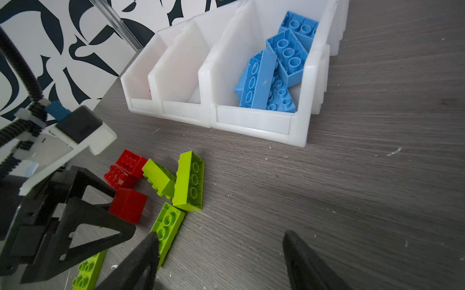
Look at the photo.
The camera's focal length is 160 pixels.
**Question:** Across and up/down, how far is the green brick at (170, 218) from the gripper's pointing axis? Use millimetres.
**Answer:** left by 63; down by 81

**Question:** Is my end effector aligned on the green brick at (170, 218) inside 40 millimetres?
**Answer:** no

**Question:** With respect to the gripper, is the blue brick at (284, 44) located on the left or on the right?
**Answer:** right

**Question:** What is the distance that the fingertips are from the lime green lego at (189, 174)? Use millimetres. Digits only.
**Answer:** 108

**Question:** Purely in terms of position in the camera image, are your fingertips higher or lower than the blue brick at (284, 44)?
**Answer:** lower

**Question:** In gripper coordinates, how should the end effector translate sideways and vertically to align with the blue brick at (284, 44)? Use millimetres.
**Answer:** right by 81; up by 102

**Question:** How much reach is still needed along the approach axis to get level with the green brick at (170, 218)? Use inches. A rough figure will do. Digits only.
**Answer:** 3

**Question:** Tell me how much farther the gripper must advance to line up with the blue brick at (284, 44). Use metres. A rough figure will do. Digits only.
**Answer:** 0.17

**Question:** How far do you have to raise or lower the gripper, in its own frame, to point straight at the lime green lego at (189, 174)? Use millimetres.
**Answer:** down by 28

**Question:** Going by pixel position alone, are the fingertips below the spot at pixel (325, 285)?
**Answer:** no

